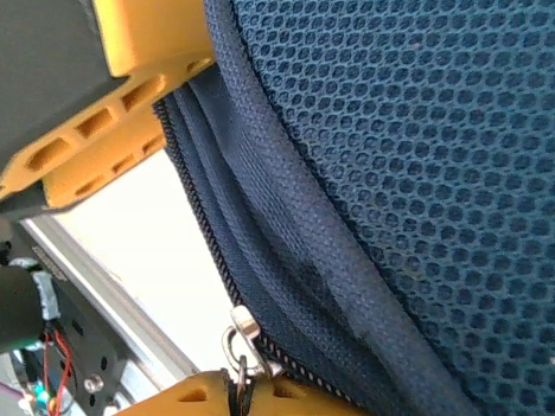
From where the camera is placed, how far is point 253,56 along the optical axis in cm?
8.4

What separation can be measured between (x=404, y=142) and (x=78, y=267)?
0.296m

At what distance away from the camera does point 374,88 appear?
80 mm

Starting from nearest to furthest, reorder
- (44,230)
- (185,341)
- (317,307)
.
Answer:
(317,307)
(185,341)
(44,230)

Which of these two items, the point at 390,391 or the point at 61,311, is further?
the point at 61,311

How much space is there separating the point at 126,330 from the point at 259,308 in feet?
0.754

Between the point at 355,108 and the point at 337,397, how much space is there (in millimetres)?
50

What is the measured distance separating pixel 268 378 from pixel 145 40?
6.1cm

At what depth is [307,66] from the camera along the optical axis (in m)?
0.084

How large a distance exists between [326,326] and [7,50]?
67 mm

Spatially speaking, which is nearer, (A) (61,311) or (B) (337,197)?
(B) (337,197)

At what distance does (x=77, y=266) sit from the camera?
0.319 meters

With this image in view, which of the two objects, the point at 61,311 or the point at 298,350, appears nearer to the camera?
the point at 298,350

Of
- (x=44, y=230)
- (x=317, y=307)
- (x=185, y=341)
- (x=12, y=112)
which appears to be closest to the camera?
(x=12, y=112)

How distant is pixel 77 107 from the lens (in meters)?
0.066

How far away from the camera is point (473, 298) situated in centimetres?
7.1

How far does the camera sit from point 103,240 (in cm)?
30.2

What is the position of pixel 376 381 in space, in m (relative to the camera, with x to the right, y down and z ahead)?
(0.016, 0.028, 0.076)

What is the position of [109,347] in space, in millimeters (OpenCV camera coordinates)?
(-109, 91, 290)

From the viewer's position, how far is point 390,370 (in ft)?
0.233

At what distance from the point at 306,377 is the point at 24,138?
0.061 meters

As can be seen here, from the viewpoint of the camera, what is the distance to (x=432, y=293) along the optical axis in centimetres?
7.3

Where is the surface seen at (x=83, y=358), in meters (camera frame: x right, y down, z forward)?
(-0.134, 0.104, 0.306)
